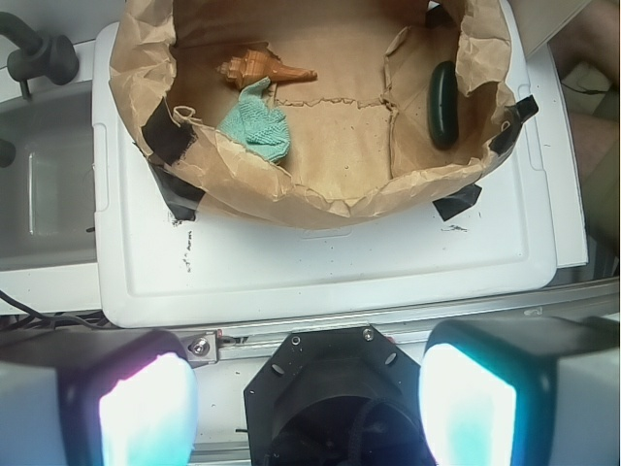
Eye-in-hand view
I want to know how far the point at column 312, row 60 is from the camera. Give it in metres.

0.293

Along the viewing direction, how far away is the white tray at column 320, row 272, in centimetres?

28.2

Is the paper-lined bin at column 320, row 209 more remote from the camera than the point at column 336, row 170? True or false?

false

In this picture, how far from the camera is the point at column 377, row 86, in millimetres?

290

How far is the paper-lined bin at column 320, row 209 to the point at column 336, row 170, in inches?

5.4

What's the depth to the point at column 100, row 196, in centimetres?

29.2

